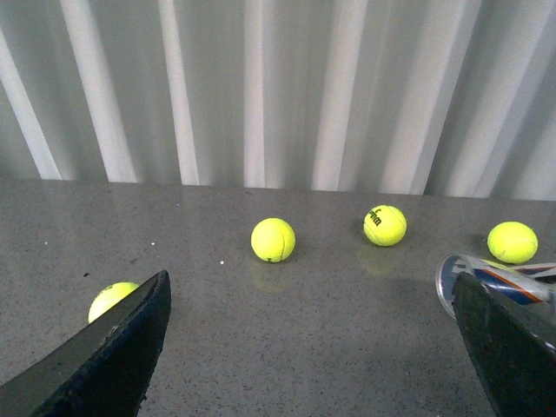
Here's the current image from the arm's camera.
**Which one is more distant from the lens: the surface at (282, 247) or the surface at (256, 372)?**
The surface at (282, 247) sits farther back.

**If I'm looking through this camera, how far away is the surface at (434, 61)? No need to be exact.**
Depth: 607mm.

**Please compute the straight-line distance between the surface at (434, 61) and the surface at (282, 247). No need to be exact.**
Estimated: 428mm.

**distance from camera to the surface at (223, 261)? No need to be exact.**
About 534mm.

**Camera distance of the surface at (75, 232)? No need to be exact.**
582mm or so.

